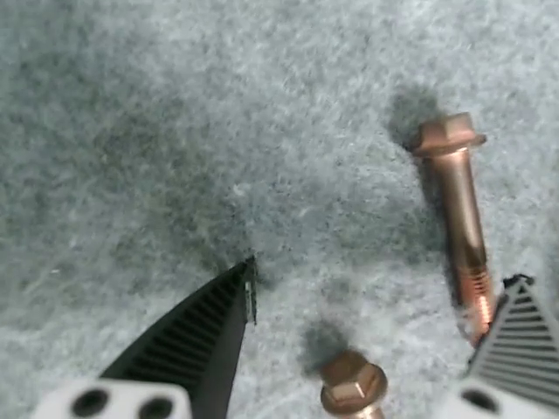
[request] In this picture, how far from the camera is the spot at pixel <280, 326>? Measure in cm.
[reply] 11.1 centimetres
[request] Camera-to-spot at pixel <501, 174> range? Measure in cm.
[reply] 11.6 centimetres
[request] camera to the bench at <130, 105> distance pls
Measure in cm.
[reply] 10.4 centimetres
